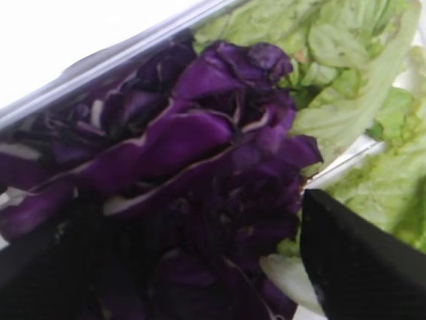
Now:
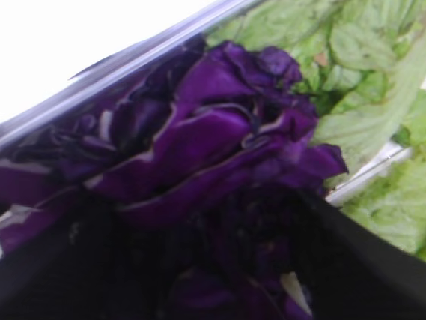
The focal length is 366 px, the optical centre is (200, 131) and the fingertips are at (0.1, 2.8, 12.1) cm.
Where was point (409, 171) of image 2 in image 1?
[381, 163]
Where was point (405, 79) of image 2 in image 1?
[378, 76]
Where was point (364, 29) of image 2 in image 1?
[341, 29]
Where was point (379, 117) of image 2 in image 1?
[353, 111]
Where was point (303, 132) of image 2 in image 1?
[283, 124]
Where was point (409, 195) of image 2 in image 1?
[381, 186]
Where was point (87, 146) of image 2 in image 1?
[80, 131]
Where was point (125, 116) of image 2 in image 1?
[115, 106]
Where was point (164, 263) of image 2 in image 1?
[150, 244]
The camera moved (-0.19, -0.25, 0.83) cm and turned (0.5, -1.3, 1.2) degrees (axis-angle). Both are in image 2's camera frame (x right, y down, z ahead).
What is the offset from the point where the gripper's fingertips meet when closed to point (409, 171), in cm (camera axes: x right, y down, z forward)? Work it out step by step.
In image 1: (381, 163)
Lens distortion: small
Without the rotation = (381, 163) rotated by (-0.5, 1.3, -1.2) degrees = (392, 163)
Shift in x = 392 - 409 = -17 px
Pixels from centre = 392 - 200 = 192 px
Depth = (focal length * move right - pixels from centre * move ahead) / shift = (366 * (-0.19) - 192 * 0.83) / (-17) = (-69.54 - 159.36) / (-17) = -228.9 / (-17) = 13.5 cm
Right of the camera = (x - centre x) * depth / focal length = (409 - 200) * 13.5 / 366 = 7.7 cm
Down from the camera = (y - centre y) * depth / focal length = (171 - 131) * 13.5 / 366 = 1.5 cm
Offset = (right, down, depth) - fingertips = (7.7, 1.5, 13.5) - (0.1, 2.8, 12.1) = (7.6, -1.3, 1.4) cm
Would the fingertips close on that exact spot? no
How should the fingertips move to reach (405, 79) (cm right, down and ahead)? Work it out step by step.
In image 1: (378, 76)
Lens distortion: small
Without the rotation = (378, 76) rotated by (-0.5, 1.3, -1.2) degrees = (387, 75)
Shift in x = 387 - 405 = -18 px
Pixels from centre = 387 - 200 = 187 px
Depth = (focal length * move right - pixels from centre * move ahead) / shift = (366 * (-0.19) - 187 * 0.83) / (-18) = (-69.54 - 155.21) / (-18) = -224.75 / (-18) = 12.5 cm
Right of the camera = (x - centre x) * depth / focal length = (405 - 200) * 12.5 / 366 = 7.0 cm
Down from the camera = (y - centre y) * depth / focal length = (79 - 131) * 12.5 / 366 = -1.8 cm
Offset = (right, down, depth) - fingertips = (7.0, -1.8, 12.5) - (0.1, 2.8, 12.1) = (6.9, -4.6, 0.4) cm
Would the fingertips close on that exact spot? no
